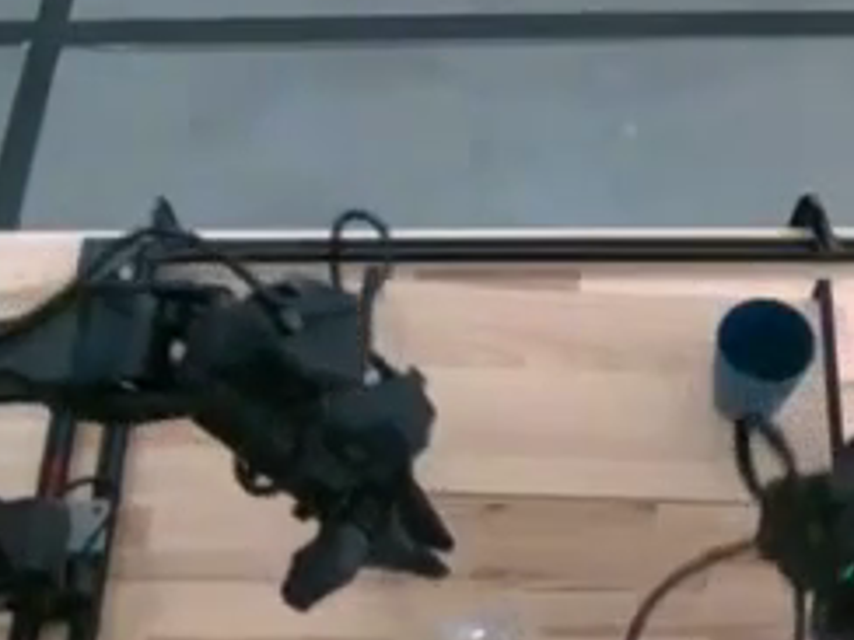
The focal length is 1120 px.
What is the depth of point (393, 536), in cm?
69.3
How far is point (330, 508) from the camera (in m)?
0.68
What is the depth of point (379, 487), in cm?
73.5
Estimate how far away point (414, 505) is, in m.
0.74
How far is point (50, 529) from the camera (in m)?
0.92
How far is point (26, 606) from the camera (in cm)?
94.3
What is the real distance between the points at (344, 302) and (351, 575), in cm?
15.4
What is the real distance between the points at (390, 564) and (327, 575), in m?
0.09
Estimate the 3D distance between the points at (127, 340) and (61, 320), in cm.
4.4
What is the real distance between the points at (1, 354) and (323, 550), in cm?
20.9
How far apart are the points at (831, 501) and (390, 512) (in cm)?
26.6
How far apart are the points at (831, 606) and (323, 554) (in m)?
0.31
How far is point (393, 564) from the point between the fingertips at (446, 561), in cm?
4.0
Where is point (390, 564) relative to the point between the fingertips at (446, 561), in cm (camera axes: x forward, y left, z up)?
-2.5, 3.4, 0.1
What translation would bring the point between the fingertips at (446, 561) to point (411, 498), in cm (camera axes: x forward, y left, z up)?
-1.1, 2.2, 4.3
